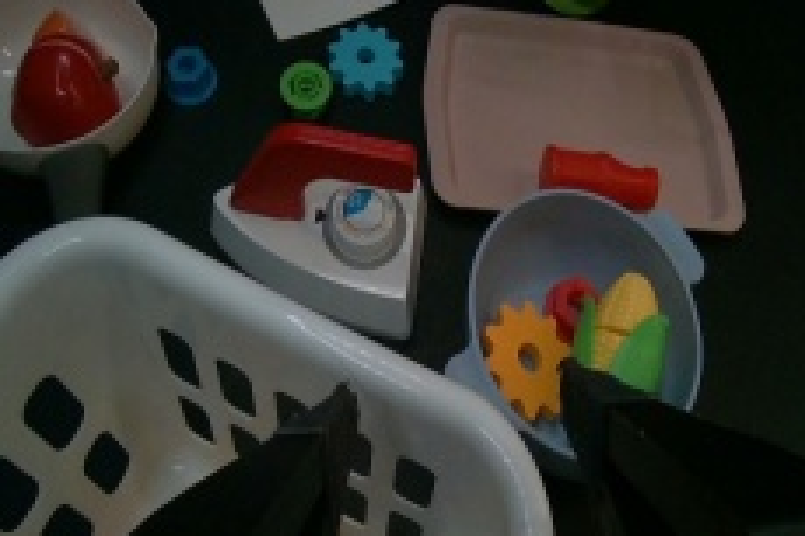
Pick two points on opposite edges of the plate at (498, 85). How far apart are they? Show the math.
Physical span ≈ 24.3 cm
Edges: (425, 103), (725, 131)
Apparent span = √((725 - 425)² + (131 - 103)²) = 301 px
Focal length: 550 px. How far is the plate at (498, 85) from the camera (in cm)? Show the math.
Depth = focal length · physical span / apparent span = 550 · 24.3 / 301 = 44.4 cm
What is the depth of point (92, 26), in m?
0.402
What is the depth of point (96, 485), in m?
0.253
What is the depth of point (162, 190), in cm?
37.5
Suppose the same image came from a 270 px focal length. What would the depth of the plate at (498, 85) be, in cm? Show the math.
Depth = focal length · physical span / apparent span = 270 · 24.3 / 301 = 21.8 cm
